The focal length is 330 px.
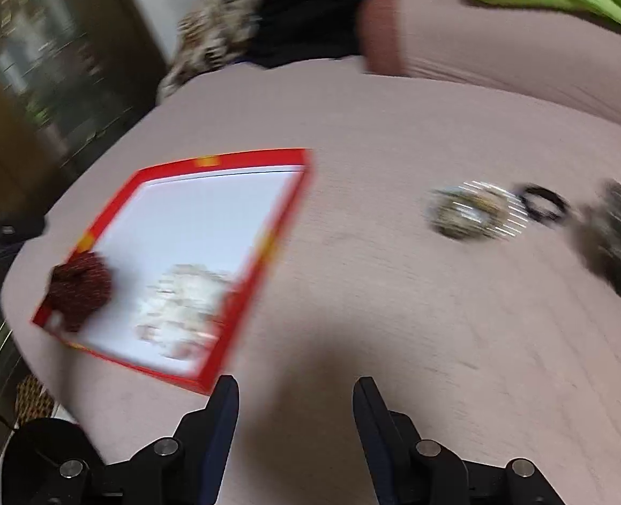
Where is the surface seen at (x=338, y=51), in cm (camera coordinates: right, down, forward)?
(6.6, -44.7, 63.2)

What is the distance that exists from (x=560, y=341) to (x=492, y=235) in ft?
0.344

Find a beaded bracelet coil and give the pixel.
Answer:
[474,210]

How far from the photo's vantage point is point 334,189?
0.325 meters

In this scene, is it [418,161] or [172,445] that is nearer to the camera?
[172,445]

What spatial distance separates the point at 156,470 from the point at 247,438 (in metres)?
0.133

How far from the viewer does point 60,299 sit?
0.863 ft

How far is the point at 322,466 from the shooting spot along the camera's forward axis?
155mm

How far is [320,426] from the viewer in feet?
0.564

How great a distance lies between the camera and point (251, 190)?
34.1cm

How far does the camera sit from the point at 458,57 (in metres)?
0.475

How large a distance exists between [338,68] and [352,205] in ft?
1.487

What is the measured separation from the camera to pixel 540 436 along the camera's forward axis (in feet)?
0.441

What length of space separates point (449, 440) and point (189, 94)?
0.849m

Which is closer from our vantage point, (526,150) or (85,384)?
(85,384)

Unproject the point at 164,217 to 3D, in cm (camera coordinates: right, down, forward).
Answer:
(-16.4, -4.4, 34.9)

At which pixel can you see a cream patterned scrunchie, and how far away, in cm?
(182, 309), 21.1 cm

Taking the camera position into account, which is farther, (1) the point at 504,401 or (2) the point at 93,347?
(2) the point at 93,347

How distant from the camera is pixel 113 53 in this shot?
875 mm
